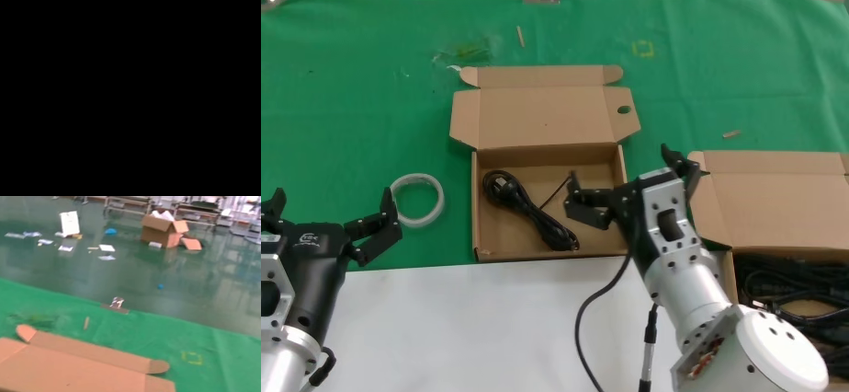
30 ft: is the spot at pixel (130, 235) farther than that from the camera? No.
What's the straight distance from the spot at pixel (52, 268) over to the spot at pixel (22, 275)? 1.3 ft.
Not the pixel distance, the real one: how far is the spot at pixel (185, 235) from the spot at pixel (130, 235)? 3.2 ft.
